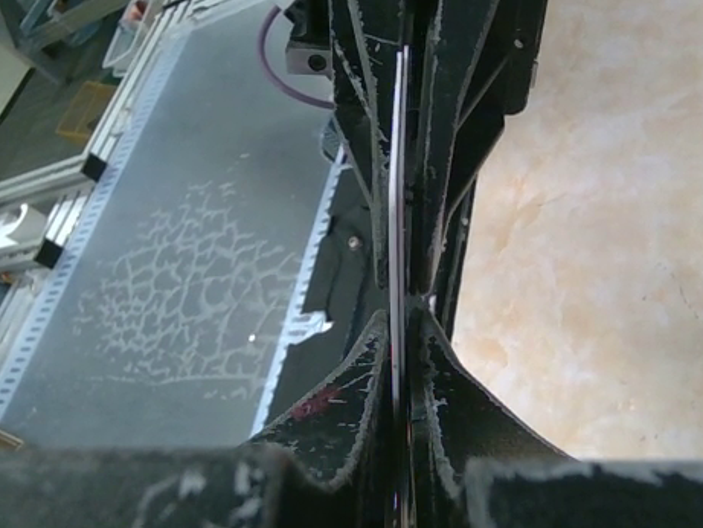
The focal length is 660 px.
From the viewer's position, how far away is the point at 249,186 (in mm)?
623

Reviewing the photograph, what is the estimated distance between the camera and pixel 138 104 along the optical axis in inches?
34.74

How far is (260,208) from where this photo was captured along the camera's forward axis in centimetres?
59.7

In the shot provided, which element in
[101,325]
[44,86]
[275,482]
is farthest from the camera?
[44,86]

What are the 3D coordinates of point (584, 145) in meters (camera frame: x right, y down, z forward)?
(0.155, -0.078, 0.420)

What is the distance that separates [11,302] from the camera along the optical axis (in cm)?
79.8

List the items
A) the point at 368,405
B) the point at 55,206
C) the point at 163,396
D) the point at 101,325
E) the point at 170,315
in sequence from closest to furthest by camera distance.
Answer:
the point at 368,405 → the point at 163,396 → the point at 170,315 → the point at 101,325 → the point at 55,206

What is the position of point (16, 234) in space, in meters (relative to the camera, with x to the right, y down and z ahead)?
(-0.400, -0.037, 0.836)

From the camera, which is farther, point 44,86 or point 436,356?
point 44,86

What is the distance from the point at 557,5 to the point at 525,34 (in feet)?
1.279

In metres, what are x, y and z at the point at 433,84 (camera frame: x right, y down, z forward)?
(0.019, -0.040, 0.145)

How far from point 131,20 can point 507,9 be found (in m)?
2.922

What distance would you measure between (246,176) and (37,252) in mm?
283

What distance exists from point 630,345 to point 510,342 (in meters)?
0.071

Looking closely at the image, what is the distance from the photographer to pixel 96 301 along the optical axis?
26.78 inches

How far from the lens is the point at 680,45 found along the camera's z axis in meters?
0.412

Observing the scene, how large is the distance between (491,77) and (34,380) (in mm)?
643

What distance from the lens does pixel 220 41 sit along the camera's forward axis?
834 millimetres

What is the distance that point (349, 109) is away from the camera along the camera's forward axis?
0.152 metres

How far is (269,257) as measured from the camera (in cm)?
55.3

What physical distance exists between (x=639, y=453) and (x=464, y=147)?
22.8 cm

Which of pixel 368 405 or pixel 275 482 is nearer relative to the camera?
pixel 275 482

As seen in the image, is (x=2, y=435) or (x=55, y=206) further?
(x=55, y=206)
